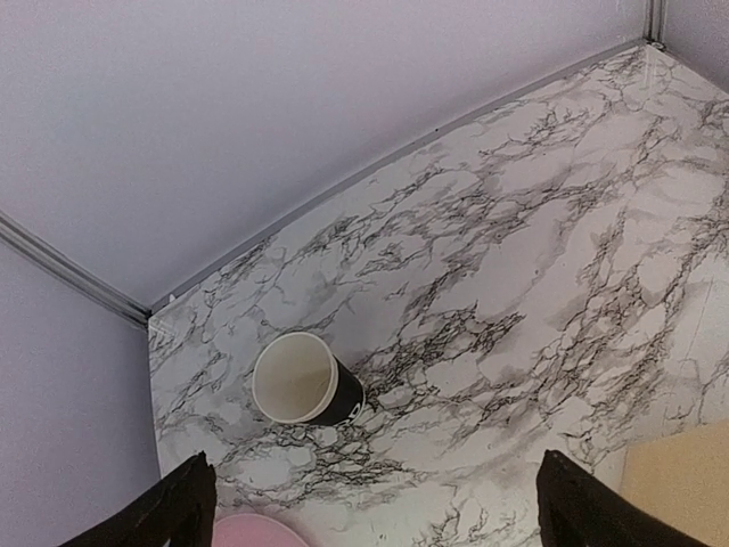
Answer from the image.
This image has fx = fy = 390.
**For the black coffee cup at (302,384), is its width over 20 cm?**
no

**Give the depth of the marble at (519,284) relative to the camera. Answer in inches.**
16.3 in

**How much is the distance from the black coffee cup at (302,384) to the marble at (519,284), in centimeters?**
25.9 cm

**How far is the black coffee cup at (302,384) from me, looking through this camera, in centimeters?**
34.3 cm

